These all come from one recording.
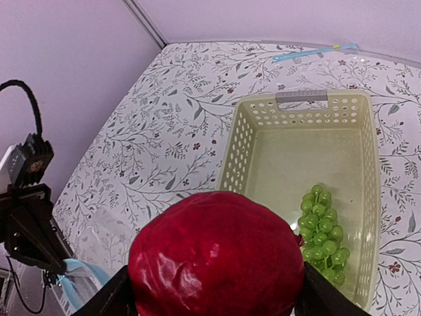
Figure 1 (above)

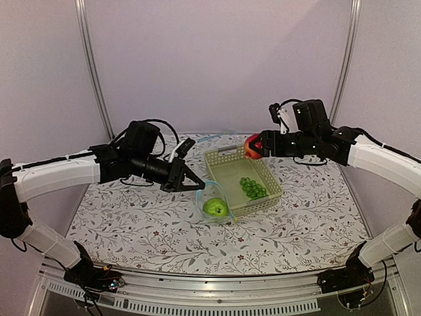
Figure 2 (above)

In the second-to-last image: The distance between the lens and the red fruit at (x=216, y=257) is 7 cm.
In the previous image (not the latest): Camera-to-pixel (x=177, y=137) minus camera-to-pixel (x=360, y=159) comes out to 21 cm.
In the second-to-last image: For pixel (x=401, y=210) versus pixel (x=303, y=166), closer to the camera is pixel (x=401, y=210).
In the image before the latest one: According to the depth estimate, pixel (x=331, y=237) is 27 cm from the camera.
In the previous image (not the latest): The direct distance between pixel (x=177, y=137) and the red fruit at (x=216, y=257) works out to 47 cm.
